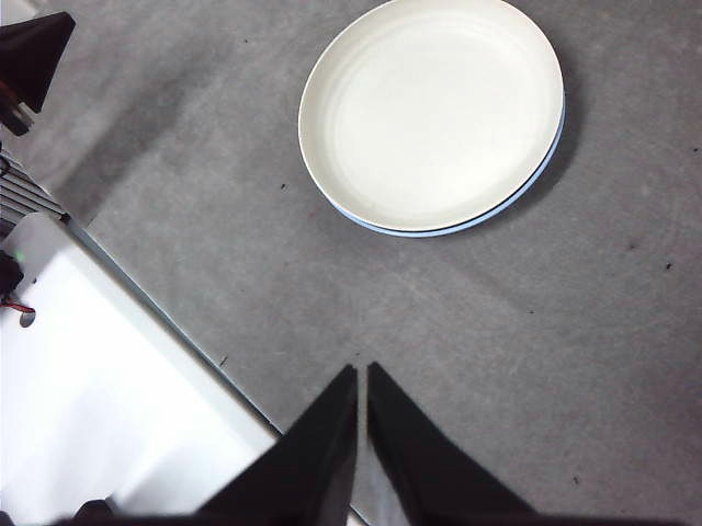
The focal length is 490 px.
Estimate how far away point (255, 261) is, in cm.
42.1
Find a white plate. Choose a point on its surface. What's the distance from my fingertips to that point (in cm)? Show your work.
Where the fingertips would meet: pixel (363, 380), depth ≈ 12.3 cm
White plate: pixel (432, 103), depth ≈ 40.8 cm
Forward = object depth − fingertip depth = 40.8 − 12.3 = 28.5 cm
Right of the fingertips ≈ 5.9 cm
Down from the fingertips ≈ -16.0 cm
Distance = √(forward² + right² + down²) = √(28.5² + 5.9² + (-16.0)²) = 33.2 cm
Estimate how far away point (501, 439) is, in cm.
31.9
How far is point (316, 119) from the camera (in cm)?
43.3
